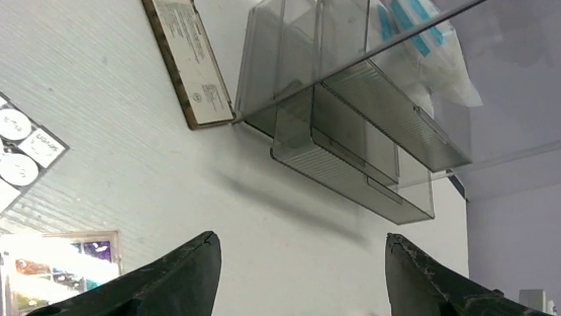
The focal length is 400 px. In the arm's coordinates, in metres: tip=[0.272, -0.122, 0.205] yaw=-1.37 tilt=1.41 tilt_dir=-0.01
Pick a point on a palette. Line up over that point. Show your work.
Palette: pixel (56, 259)
Where the gripper would land: (72, 295)
Gap right in the image ≈ -0.016 m
Gap up in the image ≈ 0.021 m
Image right, in the arm's axes = (cos(yaw), sin(yaw)) = (cos(-1.37), sin(-1.37)) = (0.199, -0.980)
Image up, in the arm's axes = (-sin(yaw), cos(yaw)) = (0.980, 0.199)
Move = gap right × image right + gap up × image up = -0.016 × (0.199, -0.980) + 0.021 × (0.980, 0.199) = (0.017, 0.020) m
Target = tip + move = (0.272, -0.122) + (0.017, 0.020) = (0.289, -0.102) m
Distance to move = √(0.017² + 0.020²) = 0.026 m
Lined up already (within 0.02 m)? 0.026 ≥ 0.02, so no
